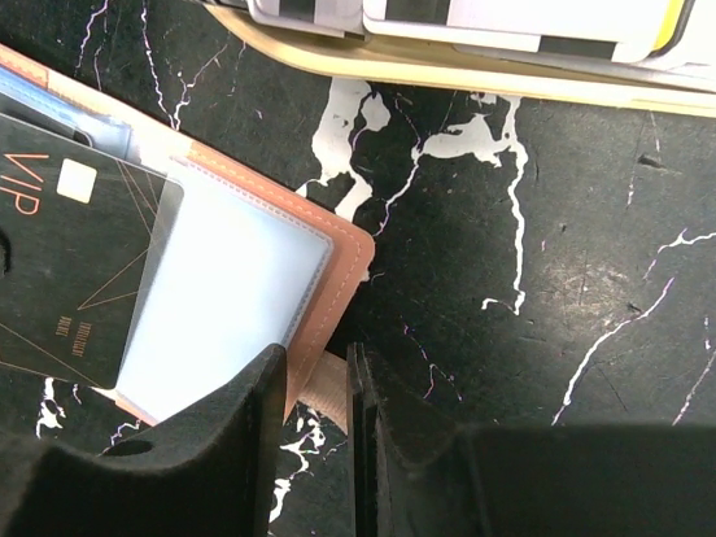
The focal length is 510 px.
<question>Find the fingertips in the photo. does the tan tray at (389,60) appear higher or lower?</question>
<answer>higher</answer>
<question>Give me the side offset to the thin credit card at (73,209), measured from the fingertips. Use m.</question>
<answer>left by 0.068 m</answer>
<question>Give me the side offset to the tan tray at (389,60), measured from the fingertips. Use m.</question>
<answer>right by 0.016 m</answer>
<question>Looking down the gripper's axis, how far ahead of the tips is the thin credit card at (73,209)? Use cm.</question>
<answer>2.9 cm</answer>
